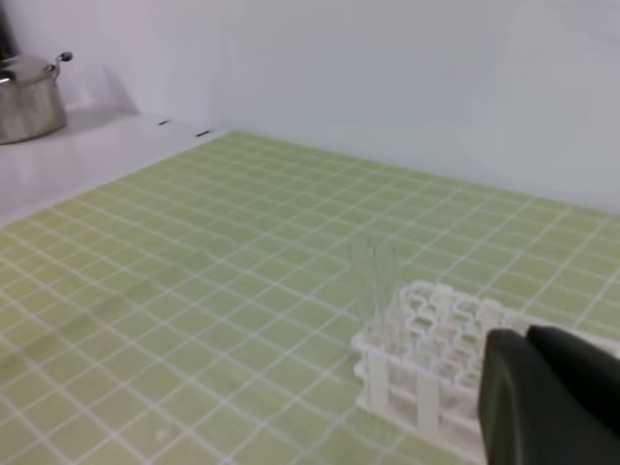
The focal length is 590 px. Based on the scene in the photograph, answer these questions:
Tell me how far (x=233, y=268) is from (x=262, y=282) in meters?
0.049

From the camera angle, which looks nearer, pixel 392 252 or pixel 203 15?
pixel 392 252

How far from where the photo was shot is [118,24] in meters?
1.255

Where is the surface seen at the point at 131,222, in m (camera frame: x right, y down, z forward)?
(-0.234, -0.038, 0.822)

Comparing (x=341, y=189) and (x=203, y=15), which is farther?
(x=203, y=15)

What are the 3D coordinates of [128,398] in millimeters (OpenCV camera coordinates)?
(-147, 128, 510)

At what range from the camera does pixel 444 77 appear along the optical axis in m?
0.788

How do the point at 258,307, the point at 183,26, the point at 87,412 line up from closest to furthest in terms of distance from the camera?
1. the point at 87,412
2. the point at 258,307
3. the point at 183,26

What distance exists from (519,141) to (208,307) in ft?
1.471

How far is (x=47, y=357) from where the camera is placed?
57.1cm

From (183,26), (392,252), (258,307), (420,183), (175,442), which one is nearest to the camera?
(175,442)

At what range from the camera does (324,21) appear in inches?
34.67

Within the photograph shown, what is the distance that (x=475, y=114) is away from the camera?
2.568 feet

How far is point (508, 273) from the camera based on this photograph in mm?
622

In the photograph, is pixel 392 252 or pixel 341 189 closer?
pixel 392 252

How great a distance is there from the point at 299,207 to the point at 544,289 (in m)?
0.339

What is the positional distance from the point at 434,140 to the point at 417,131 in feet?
0.099

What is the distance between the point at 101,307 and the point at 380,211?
1.198ft

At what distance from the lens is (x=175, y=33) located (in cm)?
113.4

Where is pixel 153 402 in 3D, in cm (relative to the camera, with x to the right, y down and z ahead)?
(-12.4, 13.0, 50.3)

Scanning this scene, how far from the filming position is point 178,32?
3.701ft

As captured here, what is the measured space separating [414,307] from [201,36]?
0.785m

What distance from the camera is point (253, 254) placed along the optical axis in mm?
709
